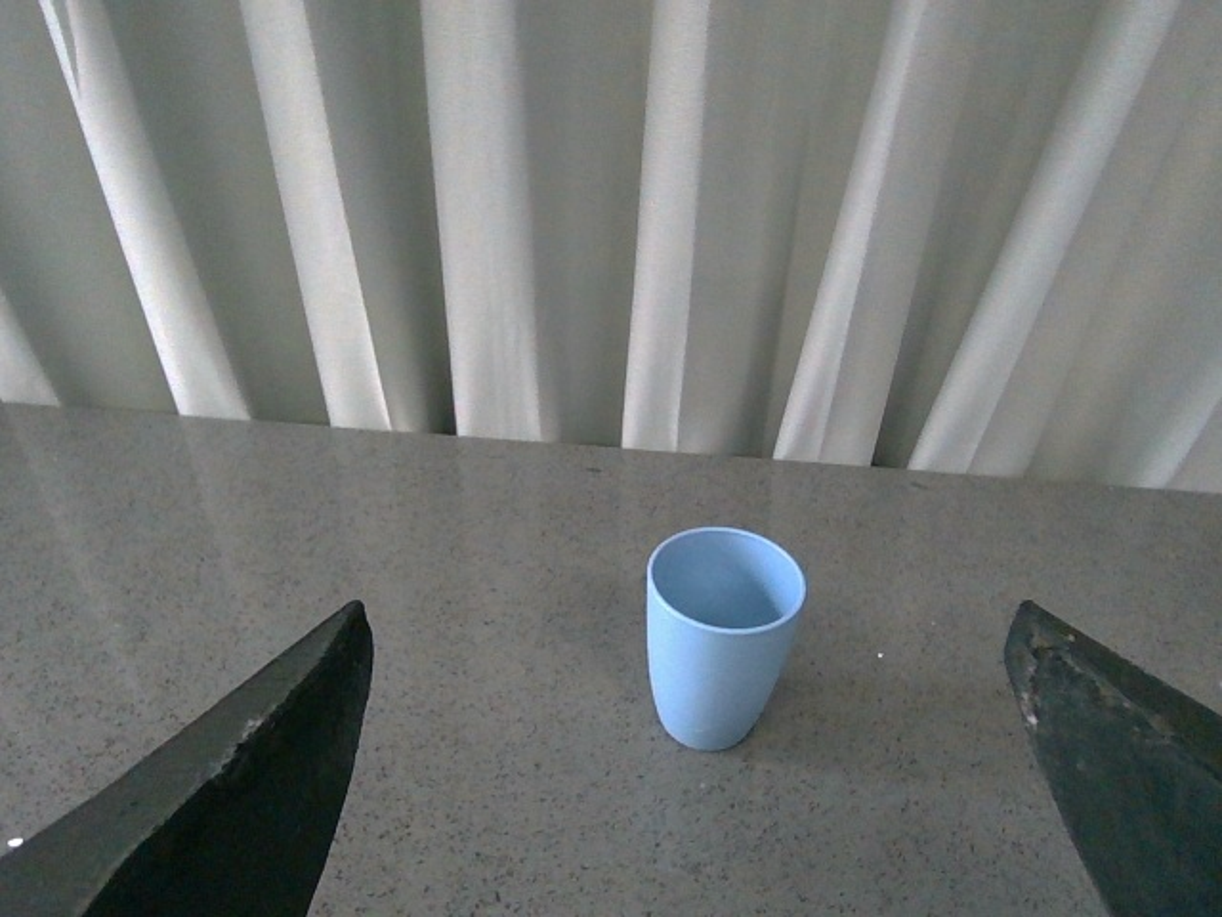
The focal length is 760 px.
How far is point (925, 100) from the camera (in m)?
0.49
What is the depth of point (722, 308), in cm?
60.9
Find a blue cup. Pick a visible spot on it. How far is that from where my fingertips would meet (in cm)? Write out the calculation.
Where the fingertips would meet: pixel (677, 630), depth ≈ 10.2 cm
Blue cup: pixel (720, 635), depth ≈ 34.8 cm
Forward = object depth − fingertip depth = 34.8 − 10.2 = 24.6 cm
Right of the fingertips ≈ 4.1 cm
Down from the fingertips ≈ 5.4 cm
Straight-line distance = √(forward² + right² + down²) = √(24.6² + 4.1² + 5.4²) = 25.5 cm
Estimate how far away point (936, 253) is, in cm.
57.0
